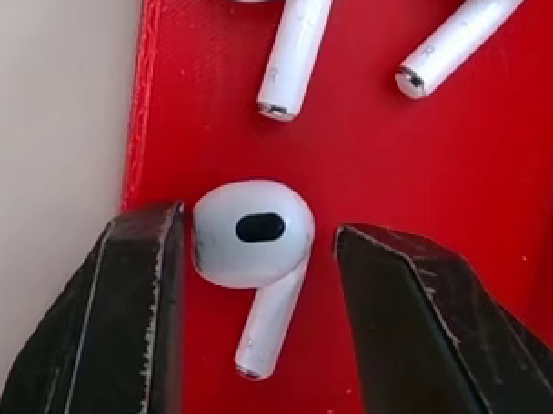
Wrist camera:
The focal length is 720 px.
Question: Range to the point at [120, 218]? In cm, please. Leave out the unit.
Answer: 9.0

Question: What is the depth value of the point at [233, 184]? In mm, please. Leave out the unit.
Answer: 105

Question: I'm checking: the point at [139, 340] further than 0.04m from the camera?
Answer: Yes.

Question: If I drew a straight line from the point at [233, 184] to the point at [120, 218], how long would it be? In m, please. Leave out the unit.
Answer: 0.020

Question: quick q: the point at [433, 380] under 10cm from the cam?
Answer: Yes.

